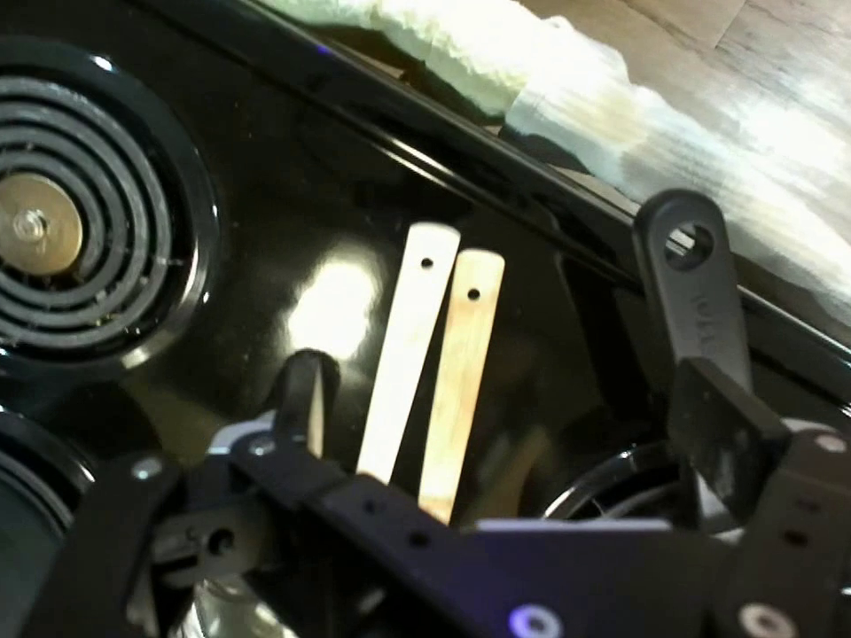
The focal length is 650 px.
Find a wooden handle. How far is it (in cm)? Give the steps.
Pixel: (479, 268)
Endpoints: (436, 381), (479, 389)
Size in pixels = sqrt((479 - 436)^2 + (389 - 381)^2) = 44 px
Real size: about 2.4 cm
Depth = focal length * real size / size in pixels = 650 * 2.4 / 44 = 35.5 cm
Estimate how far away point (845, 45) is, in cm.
117.6
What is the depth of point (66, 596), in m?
0.080
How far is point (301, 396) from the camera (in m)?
0.136
